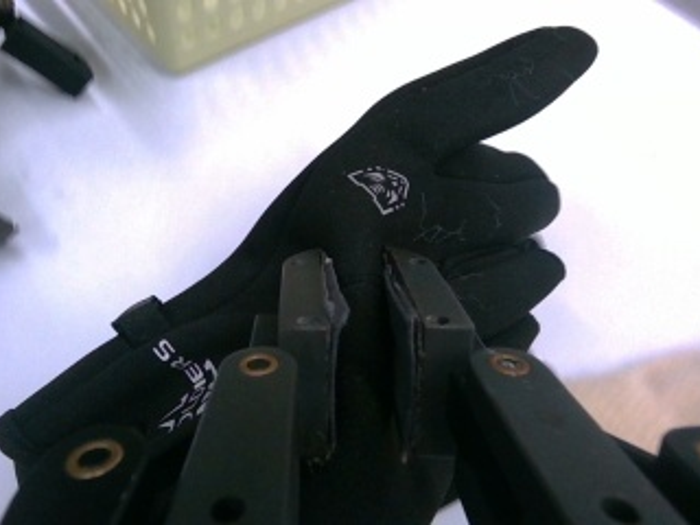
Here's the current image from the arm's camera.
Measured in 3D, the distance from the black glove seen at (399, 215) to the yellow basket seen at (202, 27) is 0.17 metres.
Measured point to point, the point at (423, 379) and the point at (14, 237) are 0.20 metres apart.
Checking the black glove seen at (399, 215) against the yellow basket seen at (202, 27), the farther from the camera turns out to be the yellow basket.
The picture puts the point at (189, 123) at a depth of 0.24 metres.
